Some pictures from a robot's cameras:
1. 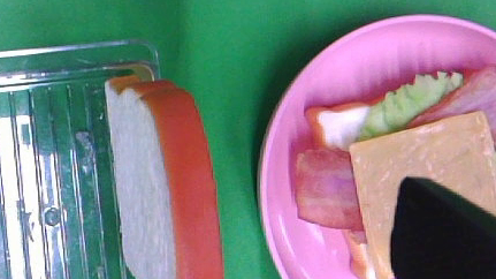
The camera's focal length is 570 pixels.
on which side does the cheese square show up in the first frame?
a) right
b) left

a) right

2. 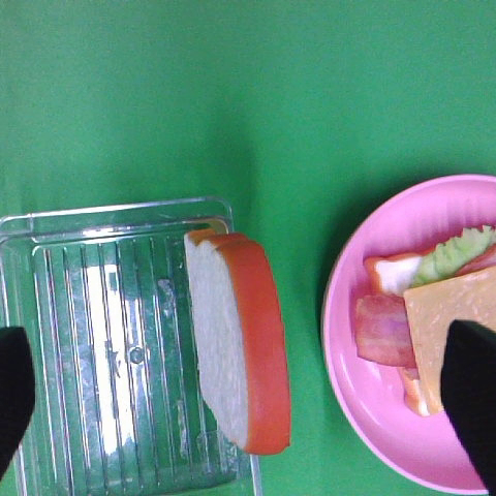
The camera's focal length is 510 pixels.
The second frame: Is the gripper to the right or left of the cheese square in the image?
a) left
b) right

a) left

